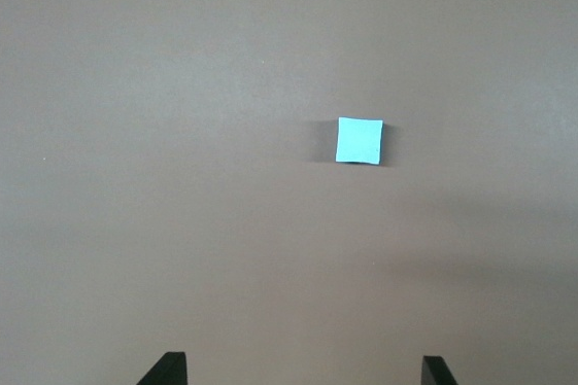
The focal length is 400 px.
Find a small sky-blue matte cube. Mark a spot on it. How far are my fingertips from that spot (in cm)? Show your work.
Where the fingertips would meet: at (304, 378), depth ≈ 16.4 cm
Small sky-blue matte cube: at (360, 135), depth ≈ 53.8 cm
Forward = object depth - fingertip depth = 53.8 - 16.4 = 37.4 cm
Right of the fingertips ≈ 5.1 cm
Down from the fingertips ≈ -18.7 cm
Total distance = √(forward² + right² + down²) = √(37.4² + 5.1² + (-18.7)²) = 42.1 cm
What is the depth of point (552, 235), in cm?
61.3
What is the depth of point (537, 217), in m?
0.61
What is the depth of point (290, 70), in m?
0.58
